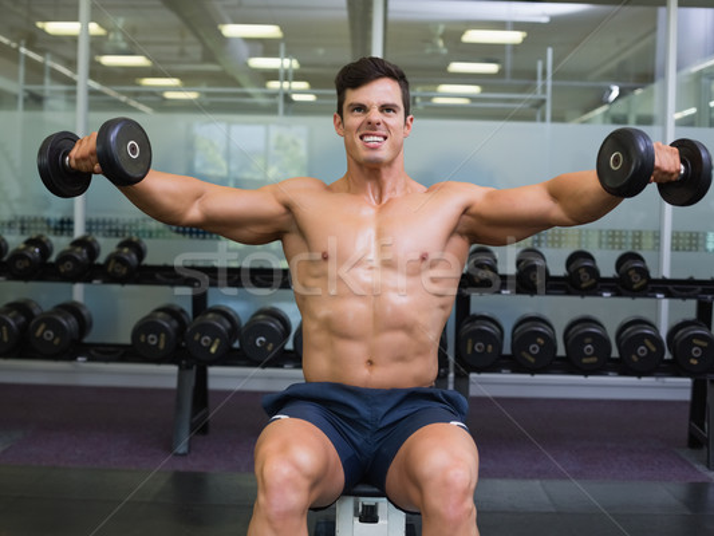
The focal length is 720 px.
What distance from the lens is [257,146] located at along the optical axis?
4506 millimetres

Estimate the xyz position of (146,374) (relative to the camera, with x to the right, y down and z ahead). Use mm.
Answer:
(-1330, 674, 4586)

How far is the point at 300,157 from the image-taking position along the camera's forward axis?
452cm

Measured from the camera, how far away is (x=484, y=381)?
4486 mm

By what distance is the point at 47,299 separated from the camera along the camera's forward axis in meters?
4.66

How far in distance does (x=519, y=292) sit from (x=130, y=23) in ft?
9.71

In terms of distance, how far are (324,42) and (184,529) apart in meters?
3.17

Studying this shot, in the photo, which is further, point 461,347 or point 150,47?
point 150,47

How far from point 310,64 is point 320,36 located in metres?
0.19

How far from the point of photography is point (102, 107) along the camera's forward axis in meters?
4.51

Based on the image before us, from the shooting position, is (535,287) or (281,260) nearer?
(535,287)

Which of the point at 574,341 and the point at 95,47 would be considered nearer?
the point at 574,341

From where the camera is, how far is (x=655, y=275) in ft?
14.5

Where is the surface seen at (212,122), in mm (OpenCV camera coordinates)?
(-901, -905, 4514)

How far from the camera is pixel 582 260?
11.4 ft

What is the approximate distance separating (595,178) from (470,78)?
117 inches

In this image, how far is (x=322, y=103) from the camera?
4505 mm

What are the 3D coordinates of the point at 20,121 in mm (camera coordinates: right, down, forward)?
(-2105, -919, 4541)

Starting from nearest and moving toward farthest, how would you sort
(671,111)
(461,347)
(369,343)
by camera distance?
1. (369,343)
2. (461,347)
3. (671,111)

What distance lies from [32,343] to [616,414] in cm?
315

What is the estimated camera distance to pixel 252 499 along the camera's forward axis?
266 centimetres

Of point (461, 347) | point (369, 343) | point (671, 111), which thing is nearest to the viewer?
point (369, 343)

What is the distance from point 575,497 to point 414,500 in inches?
56.9
